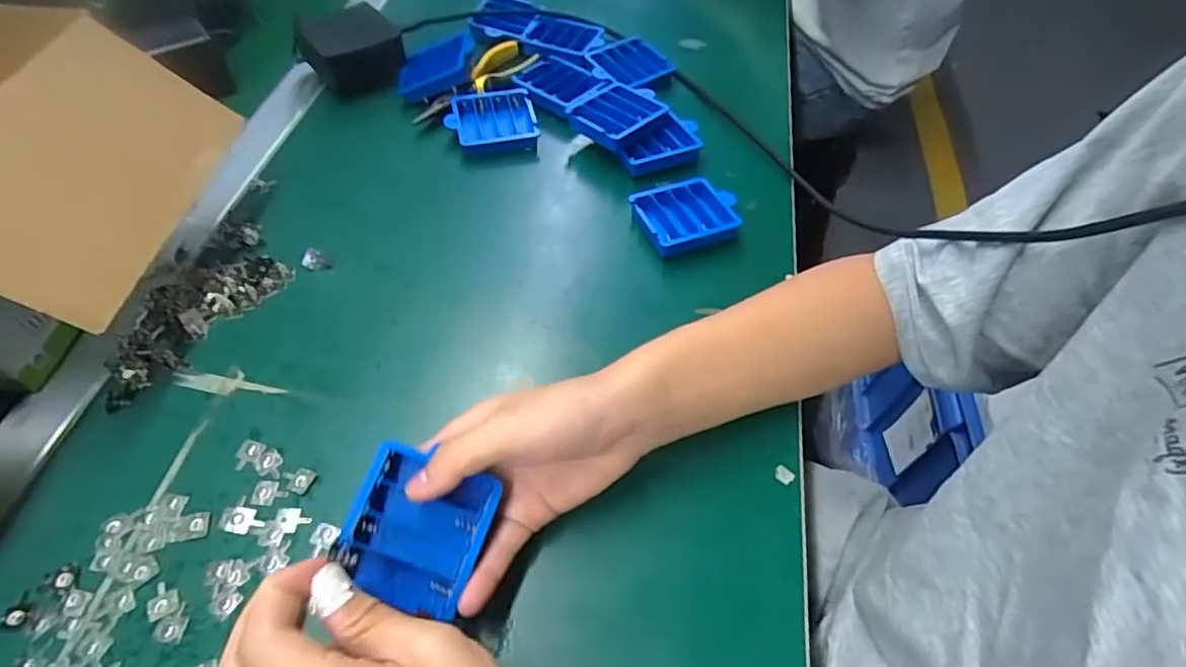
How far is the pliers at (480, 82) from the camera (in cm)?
57.5
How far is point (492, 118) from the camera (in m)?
0.539
